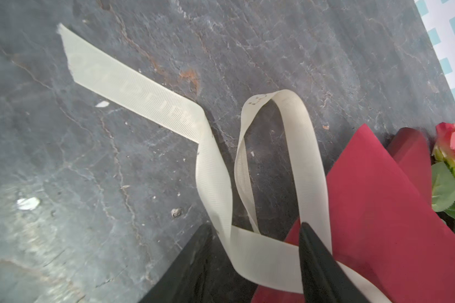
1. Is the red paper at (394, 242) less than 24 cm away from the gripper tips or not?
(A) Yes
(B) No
A
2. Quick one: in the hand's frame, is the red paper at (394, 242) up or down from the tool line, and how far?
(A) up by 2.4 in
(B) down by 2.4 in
B
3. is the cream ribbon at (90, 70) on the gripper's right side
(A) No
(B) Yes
A
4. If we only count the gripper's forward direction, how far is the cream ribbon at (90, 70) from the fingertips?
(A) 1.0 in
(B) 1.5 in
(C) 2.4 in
C
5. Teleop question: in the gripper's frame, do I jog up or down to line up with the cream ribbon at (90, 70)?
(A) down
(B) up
B
